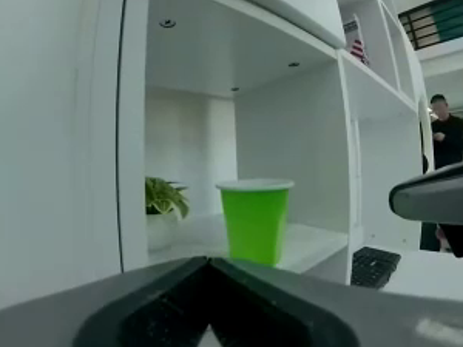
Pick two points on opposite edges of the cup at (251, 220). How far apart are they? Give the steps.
Physical span ≈ 5.3 cm
Endpoints: (224, 218), (286, 224)
Span in pixels = sqrt((286 - 224)^2 + (224 - 218)^2) = 62 px
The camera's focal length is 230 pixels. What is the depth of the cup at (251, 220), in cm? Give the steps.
Distance from the camera = focal length * physical span / span in pixels = 230 * 5.3 / 62 = 19.7 cm
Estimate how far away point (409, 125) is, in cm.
66.4
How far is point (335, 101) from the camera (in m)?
0.28
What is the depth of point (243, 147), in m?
0.43
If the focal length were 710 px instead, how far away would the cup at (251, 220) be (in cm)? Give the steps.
Distance from the camera = focal length * physical span / span in pixels = 710 * 5.3 / 62 = 60.7 cm
